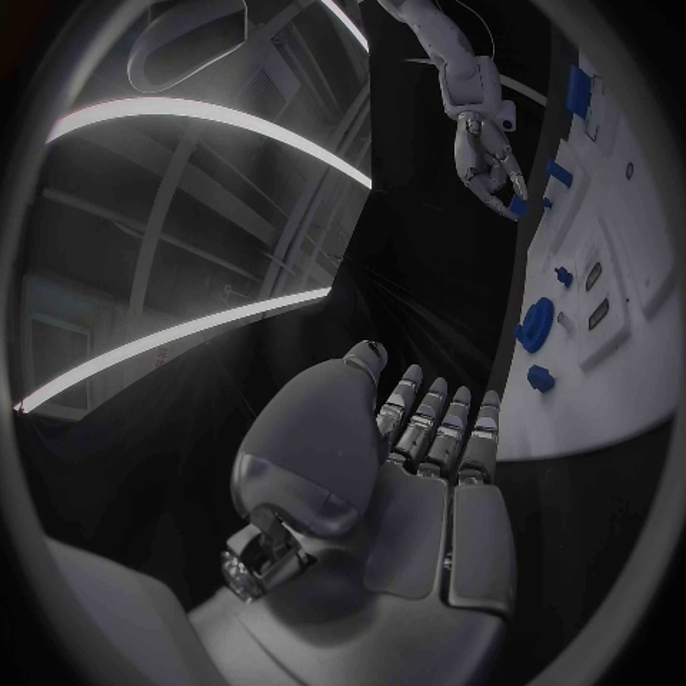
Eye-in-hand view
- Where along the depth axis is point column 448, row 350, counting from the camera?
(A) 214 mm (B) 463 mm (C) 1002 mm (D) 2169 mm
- (C)
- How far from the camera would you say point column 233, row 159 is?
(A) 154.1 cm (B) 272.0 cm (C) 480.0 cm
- (A)
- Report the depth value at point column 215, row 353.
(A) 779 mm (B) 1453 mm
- (A)
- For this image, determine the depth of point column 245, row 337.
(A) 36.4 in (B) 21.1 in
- (A)
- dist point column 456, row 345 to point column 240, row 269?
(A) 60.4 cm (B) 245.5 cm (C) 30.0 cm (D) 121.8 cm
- (B)
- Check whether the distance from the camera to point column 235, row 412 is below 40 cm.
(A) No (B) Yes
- (A)
